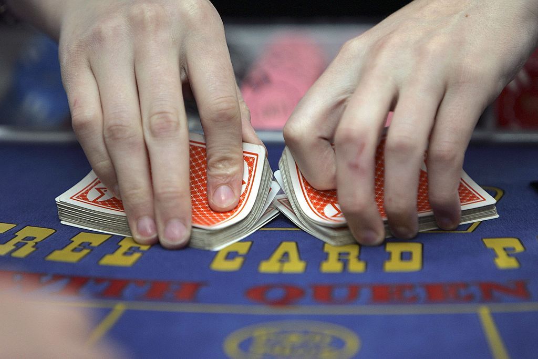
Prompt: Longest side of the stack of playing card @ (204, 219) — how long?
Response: 8.2 centimetres

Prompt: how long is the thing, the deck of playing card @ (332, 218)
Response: 8.2 centimetres

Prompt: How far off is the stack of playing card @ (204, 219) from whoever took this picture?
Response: 29.0 centimetres

